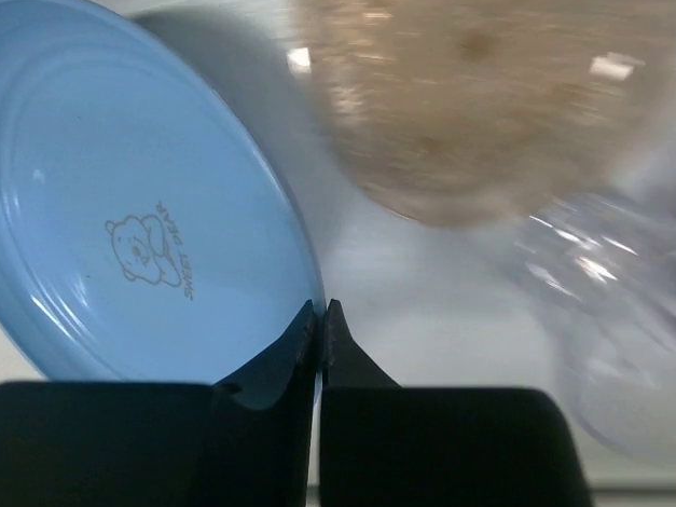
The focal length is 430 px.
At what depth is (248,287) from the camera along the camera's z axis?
0.541 feet

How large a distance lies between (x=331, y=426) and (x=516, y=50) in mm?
201

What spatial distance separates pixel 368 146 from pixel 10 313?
7.33 inches

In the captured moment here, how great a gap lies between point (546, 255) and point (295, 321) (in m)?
0.163

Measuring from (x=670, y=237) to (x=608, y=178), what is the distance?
4.8 centimetres

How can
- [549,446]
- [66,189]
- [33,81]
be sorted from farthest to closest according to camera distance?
[66,189] > [33,81] > [549,446]

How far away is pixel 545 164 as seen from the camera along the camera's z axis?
0.672ft

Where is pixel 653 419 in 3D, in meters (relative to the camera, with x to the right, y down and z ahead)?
(0.199, 0.104, 0.262)

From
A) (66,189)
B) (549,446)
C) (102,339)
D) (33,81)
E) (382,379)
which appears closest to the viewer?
(549,446)

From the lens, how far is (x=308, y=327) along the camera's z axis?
113mm

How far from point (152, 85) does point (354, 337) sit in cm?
17.2

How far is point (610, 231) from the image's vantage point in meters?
0.216

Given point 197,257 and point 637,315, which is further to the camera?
point 637,315

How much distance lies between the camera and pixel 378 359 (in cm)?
26.1

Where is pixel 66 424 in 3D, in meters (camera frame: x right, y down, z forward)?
(-0.021, 0.013, 0.032)

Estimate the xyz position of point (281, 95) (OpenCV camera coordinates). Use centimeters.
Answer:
(-2.7, -7.5, 20.2)

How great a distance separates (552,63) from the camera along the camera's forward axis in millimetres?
187

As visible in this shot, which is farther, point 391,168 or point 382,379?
point 391,168

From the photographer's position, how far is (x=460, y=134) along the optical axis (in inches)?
7.95

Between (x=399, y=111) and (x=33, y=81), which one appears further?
(x=399, y=111)

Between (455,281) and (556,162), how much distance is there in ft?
0.257

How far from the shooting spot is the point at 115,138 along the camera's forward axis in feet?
0.519

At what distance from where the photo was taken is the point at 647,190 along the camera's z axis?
8.10 inches
